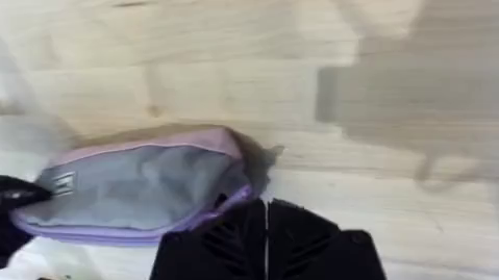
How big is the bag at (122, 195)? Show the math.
Real size: about 22.3 cm
Endpoints: (12, 213), (265, 174)
Size in pixels = sqrt((265 - 12)^2 + (213 - 174)^2) = 256 px
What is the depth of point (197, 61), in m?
0.285
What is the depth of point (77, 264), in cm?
54.4
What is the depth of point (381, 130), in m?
0.263
